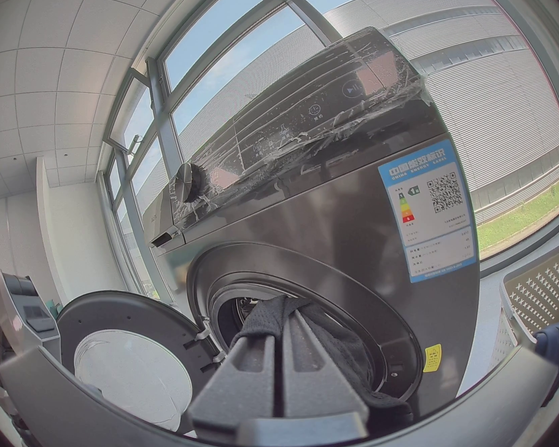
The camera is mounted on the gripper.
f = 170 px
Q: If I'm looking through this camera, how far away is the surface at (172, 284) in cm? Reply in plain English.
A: The depth is 39.4 cm.
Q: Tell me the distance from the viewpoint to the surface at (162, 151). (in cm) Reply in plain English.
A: It's 132.2 cm away.
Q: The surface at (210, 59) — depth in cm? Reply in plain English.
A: The camera is 99.9 cm from the surface at (210, 59).
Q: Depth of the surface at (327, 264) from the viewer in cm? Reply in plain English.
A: 17.6 cm or so.
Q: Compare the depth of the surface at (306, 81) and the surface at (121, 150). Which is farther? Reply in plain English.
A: That would be the surface at (121, 150).
